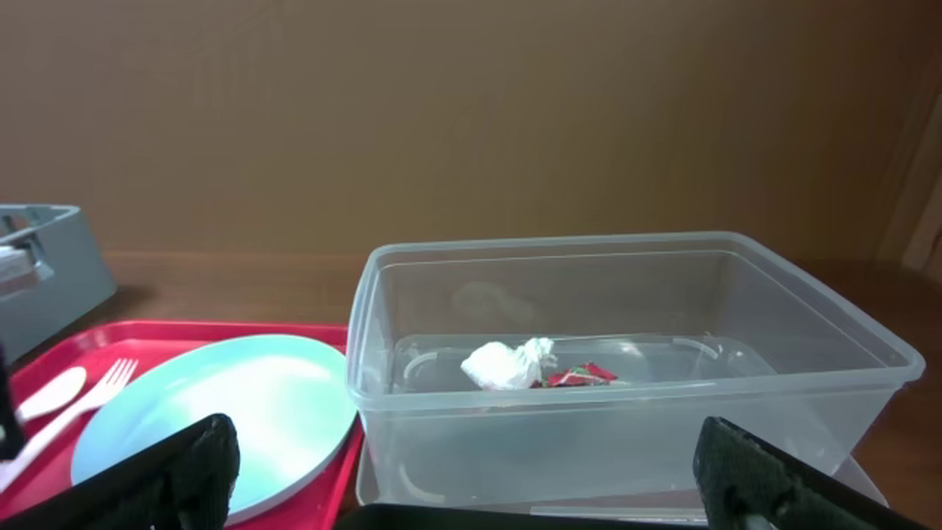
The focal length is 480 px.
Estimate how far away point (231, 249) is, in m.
0.643
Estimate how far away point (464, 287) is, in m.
0.400
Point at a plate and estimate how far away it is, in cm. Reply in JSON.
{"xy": [267, 380], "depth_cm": 38.6}
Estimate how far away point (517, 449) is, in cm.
25.7
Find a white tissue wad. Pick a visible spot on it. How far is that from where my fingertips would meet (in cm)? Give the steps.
Where the fingertips would meet: pixel (465, 438), depth ≈ 9.5 cm
White tissue wad: pixel (502, 368), depth ≈ 36.0 cm
Ahead = object depth − fingertip depth = 36.0 − 9.5 = 26.5 cm
Right of the fingertips ≈ 2.7 cm
Down from the fingertips ≈ 4.5 cm
Distance = √(ahead² + right² + down²) = √(26.5² + 2.7² + 4.5²) = 27.0 cm
